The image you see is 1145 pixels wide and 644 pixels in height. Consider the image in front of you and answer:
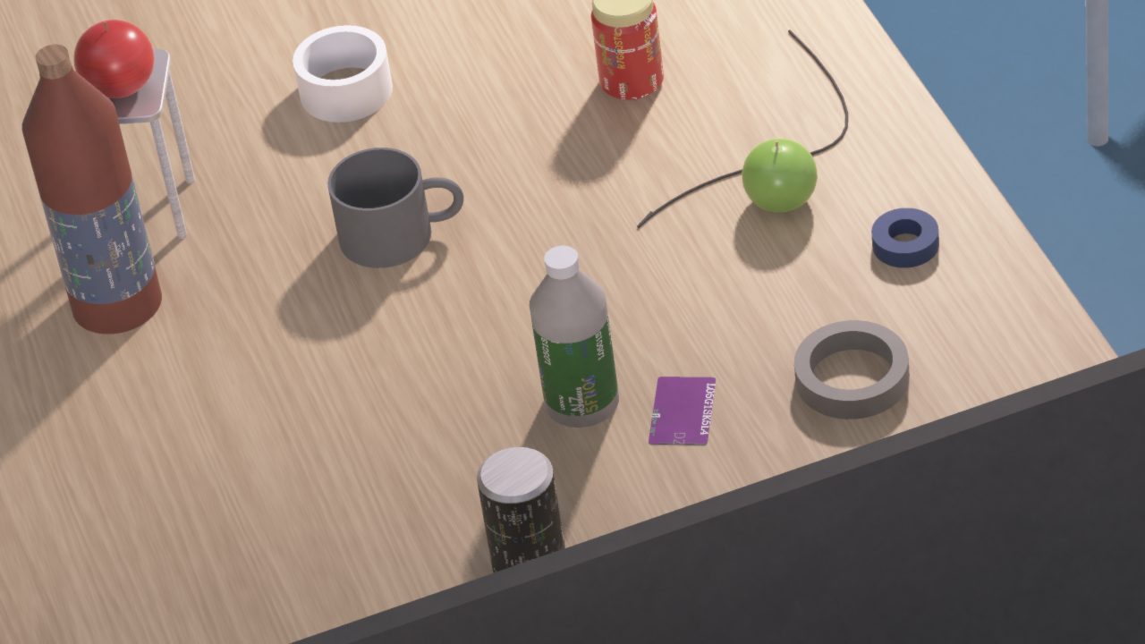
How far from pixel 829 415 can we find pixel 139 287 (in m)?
0.67

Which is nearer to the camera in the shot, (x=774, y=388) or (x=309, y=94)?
(x=774, y=388)

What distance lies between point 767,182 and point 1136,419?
61.4cm

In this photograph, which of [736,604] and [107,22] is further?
[107,22]

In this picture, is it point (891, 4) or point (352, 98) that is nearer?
point (352, 98)

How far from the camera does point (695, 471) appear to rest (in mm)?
3260

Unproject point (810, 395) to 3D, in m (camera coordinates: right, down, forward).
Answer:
(0.216, 0.067, 3.290)

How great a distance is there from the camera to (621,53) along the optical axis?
3590 mm

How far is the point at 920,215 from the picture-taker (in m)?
3.44

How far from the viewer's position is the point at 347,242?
11.463 feet

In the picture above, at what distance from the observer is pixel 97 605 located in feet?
10.56

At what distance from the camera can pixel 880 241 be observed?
342.5 centimetres

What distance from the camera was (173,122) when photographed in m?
3.56

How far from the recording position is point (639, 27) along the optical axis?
3.58 m

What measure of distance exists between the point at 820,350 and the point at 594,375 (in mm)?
218

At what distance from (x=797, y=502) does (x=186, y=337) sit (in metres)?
0.82

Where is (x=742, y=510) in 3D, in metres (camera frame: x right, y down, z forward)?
(0.133, 0.148, 2.845)
